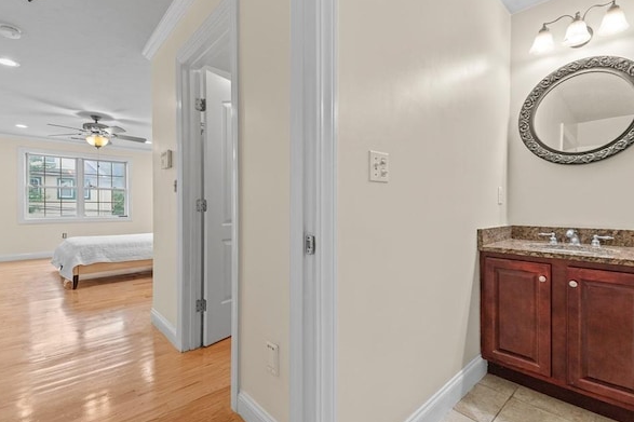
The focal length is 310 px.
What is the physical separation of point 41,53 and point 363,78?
3.25 metres

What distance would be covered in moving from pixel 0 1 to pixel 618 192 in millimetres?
4150

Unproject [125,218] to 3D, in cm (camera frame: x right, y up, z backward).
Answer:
(-439, -17, -713)

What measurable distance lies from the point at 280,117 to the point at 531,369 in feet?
6.22

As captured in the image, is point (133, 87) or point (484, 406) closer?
point (484, 406)

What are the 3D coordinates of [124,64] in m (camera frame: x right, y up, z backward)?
(-1.87, 1.43, -3.02)

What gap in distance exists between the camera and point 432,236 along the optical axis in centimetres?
146

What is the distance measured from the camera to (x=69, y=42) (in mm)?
2611

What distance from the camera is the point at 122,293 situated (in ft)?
12.6

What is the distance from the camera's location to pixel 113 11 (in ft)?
7.22

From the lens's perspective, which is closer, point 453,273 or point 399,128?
point 399,128

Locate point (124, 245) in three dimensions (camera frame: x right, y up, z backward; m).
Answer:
(-2.72, -0.49, -4.39)

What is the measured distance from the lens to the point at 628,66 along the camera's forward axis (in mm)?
1768

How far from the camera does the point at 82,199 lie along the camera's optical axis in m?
6.63

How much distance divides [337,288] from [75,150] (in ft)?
25.0

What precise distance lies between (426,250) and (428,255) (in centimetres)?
3

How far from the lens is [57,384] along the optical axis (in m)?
1.86

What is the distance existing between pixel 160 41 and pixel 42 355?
99.4 inches

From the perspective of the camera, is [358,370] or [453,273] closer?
[358,370]

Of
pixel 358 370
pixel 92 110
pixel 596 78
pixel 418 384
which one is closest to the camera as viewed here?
pixel 358 370

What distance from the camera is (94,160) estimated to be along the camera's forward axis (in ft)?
22.1

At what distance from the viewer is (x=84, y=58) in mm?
2888

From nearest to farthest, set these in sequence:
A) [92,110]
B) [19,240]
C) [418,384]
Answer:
[418,384] < [92,110] < [19,240]
